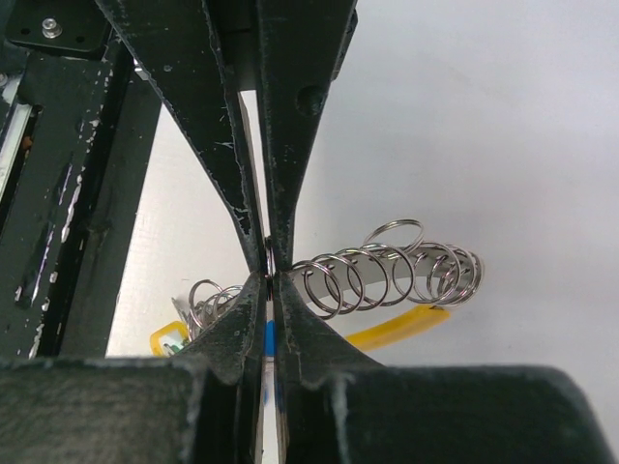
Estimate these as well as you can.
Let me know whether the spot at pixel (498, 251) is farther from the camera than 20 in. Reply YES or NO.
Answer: NO
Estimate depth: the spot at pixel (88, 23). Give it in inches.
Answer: 11.7 in
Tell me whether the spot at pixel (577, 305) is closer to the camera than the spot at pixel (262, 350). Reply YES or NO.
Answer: NO
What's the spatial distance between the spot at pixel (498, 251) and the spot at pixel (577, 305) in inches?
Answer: 2.5 in
